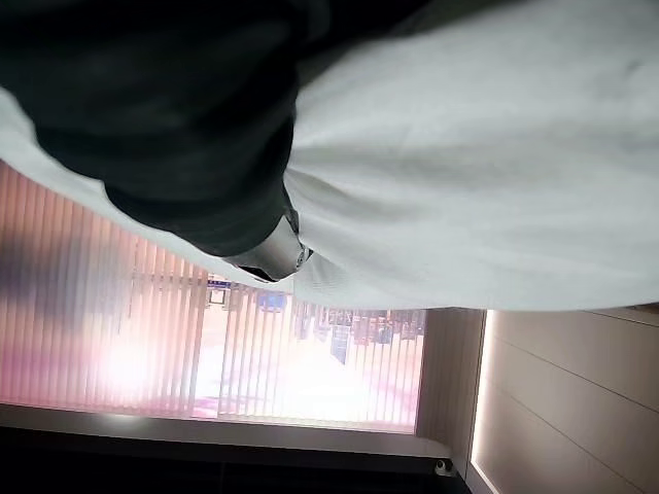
* **camera depth of the spot at pixel (58, 402) (m):** 1.39
* **camera range to the spot at pixel (46, 93) (m):** 0.06
* **which nearer the spot at pixel (312, 127) vs the spot at pixel (60, 378):** spot at pixel (312, 127)
* **straight-line distance the spot at pixel (95, 319) to the spot at pixel (58, 402) (m):** 0.39
* **the spot at pixel (237, 383) depth from viewpoint (m):** 1.39
* **viewer distance to the spot at pixel (323, 40) (m):** 0.08
* **estimated depth of the spot at pixel (95, 319) (m):** 1.38
